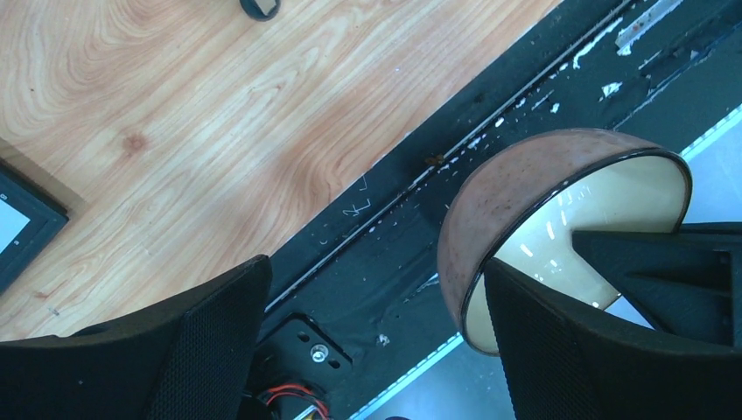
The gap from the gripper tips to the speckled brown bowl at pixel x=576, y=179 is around 8.1 cm.
